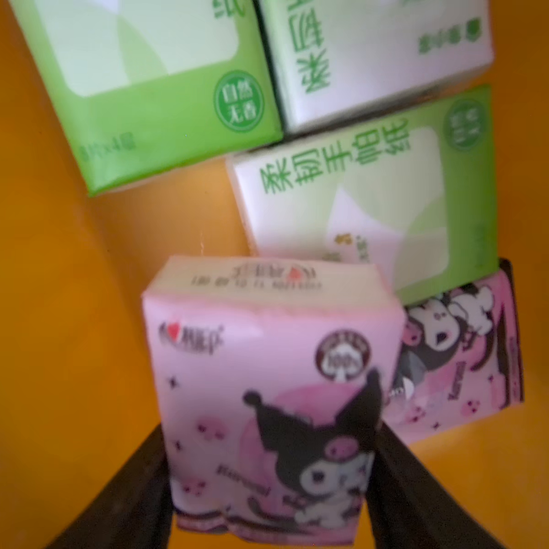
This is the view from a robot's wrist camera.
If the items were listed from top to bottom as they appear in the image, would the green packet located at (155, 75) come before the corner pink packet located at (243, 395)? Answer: yes
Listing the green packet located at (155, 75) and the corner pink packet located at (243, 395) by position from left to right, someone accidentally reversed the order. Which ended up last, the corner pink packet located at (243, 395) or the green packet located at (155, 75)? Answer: the green packet
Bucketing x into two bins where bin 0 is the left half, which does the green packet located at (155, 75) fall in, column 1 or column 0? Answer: column 0
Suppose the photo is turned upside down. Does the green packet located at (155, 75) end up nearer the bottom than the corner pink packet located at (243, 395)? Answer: yes
